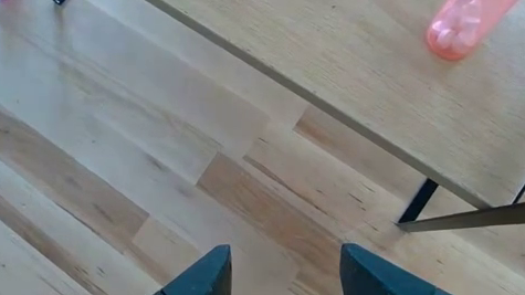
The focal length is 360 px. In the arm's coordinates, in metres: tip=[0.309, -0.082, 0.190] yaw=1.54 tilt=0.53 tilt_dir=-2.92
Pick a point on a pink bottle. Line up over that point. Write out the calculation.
Pink bottle: at (468, 16)
Spot straight below the gripper: (304, 255)
Gap right in the picture ~ 0.076 m
Gap up in the picture ~ 0.103 m
Picture right, in the arm's axes = (cos(yaw), sin(yaw)) = (cos(1.54), sin(1.54)) = (0.031, 1.000)
Picture up, in the arm's axes = (-sin(yaw), cos(yaw)) = (-1.000, 0.031)
Move = gap right * picture right + gap up * picture up = 0.076 * (0.031, 1.000) + 0.103 * (-1.000, 0.031) = (-0.101, 0.079) m
New position = tip + move = (0.309, -0.082) + (-0.101, 0.079) = (0.208, -0.003) m
Length of the move = sqrt((-0.101)**2 + 0.079**2) = 0.128 m
Already lined up (within 0.02 m)? 0.128 >= 0.02, so no
